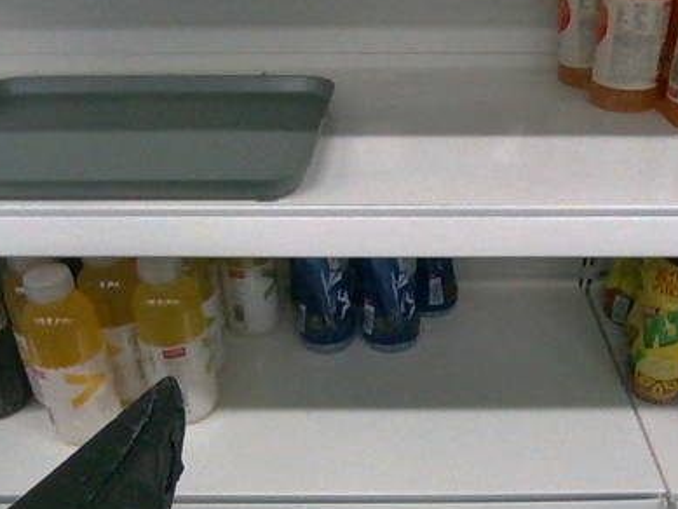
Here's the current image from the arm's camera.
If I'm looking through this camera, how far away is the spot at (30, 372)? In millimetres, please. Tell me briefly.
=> I'd say 720 mm.
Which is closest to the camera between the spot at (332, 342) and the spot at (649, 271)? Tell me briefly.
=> The spot at (649, 271), by the look of it.
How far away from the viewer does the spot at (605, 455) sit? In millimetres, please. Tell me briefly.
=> Depth: 670 mm.
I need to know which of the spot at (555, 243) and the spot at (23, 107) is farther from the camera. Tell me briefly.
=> It's the spot at (23, 107).
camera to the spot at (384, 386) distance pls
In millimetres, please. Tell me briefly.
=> Maybe 776 mm.
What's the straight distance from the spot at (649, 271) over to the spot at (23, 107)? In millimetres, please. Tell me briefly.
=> It's about 632 mm.
